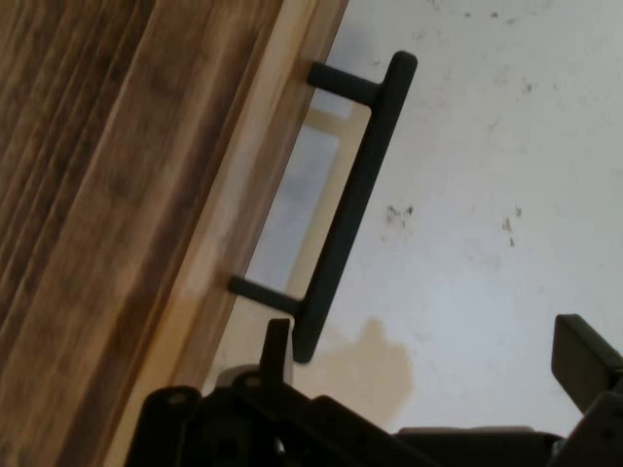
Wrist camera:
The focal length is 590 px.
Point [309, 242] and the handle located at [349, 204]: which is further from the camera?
point [309, 242]

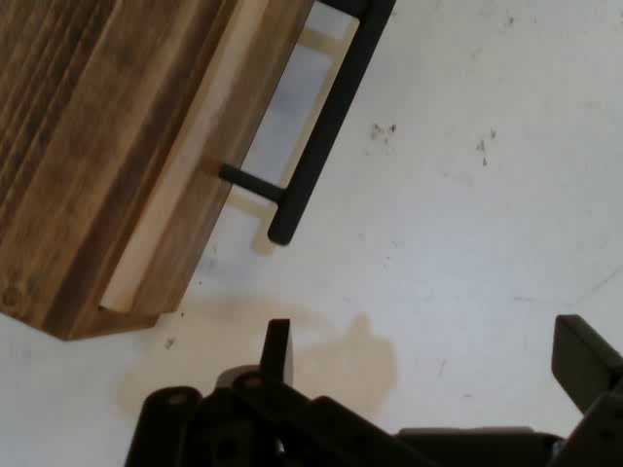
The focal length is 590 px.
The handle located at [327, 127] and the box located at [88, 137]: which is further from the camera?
handle

